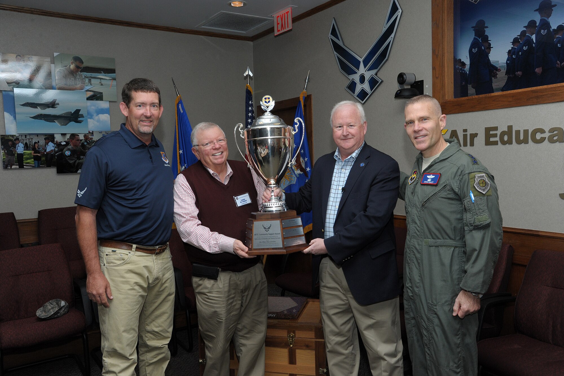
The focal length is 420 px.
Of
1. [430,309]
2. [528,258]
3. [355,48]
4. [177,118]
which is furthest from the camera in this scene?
[177,118]

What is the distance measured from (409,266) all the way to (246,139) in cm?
107

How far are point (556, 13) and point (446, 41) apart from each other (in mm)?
775

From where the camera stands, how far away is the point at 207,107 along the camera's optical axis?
5.53 meters

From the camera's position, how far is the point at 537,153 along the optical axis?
2.67 m

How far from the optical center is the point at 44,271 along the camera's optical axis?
3.02 metres

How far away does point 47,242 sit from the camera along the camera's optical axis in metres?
4.11

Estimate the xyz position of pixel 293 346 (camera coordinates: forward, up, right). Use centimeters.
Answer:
(248, -94, 7)

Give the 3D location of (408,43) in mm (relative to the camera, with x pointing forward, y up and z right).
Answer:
(3529, 1222, 1074)

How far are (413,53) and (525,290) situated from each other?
206 centimetres

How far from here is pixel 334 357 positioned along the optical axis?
223cm

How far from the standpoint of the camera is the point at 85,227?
1.90 m

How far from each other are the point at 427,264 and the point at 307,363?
41.2 inches

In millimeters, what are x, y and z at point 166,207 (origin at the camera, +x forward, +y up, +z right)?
(2094, -99, -580)

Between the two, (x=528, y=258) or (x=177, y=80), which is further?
(x=177, y=80)

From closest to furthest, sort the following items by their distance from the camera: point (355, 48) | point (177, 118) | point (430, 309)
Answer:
1. point (430, 309)
2. point (355, 48)
3. point (177, 118)

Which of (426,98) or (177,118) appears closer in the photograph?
(426,98)

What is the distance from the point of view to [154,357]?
7.18ft

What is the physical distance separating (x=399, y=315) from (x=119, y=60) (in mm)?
4218

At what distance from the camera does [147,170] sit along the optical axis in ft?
6.73

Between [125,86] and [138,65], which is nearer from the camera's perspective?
[125,86]

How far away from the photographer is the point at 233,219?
85.4 inches

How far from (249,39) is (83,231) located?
4.48m
